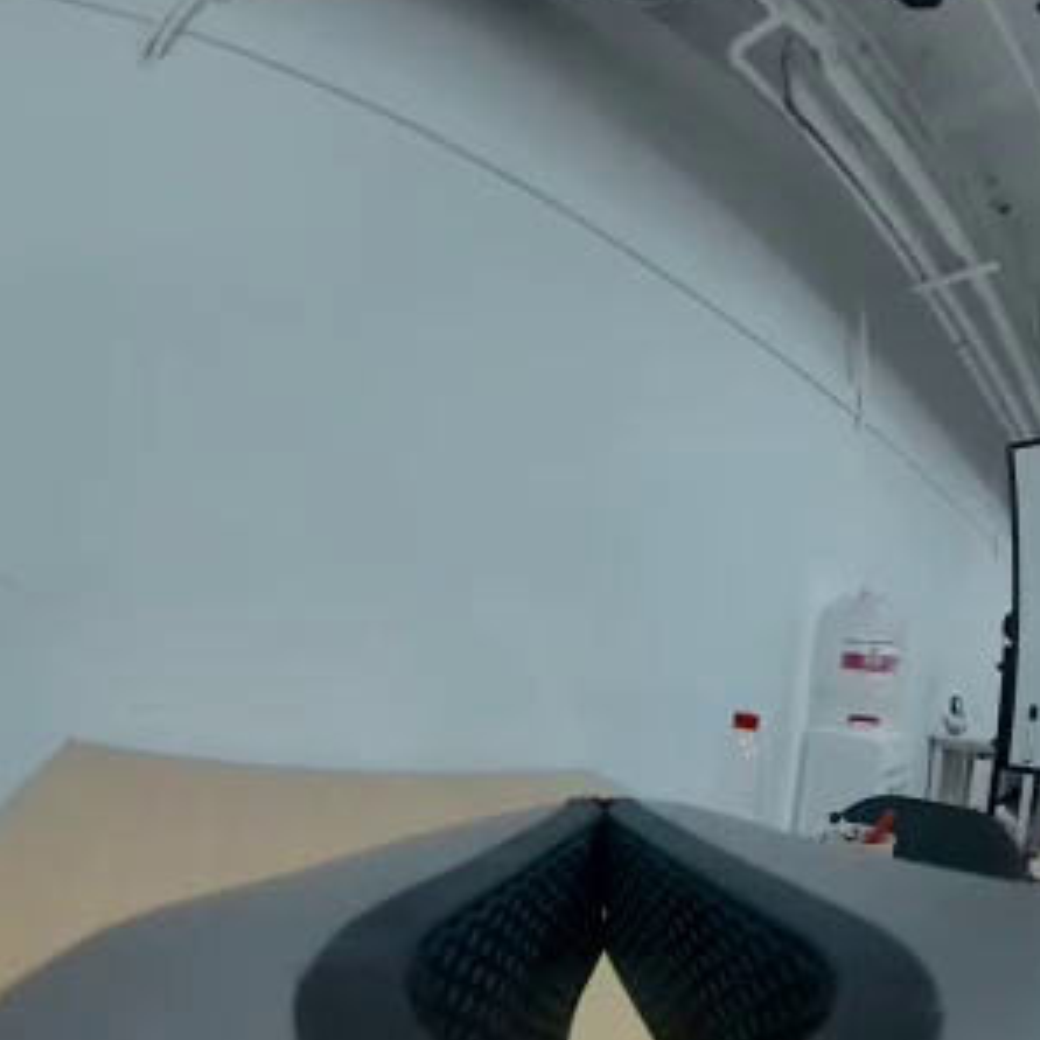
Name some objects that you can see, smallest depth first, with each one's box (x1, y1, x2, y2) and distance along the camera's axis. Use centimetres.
- bottle with red cap: [714, 711, 763, 823], 59.1 cm
- black chair: [844, 795, 1026, 879], 84.9 cm

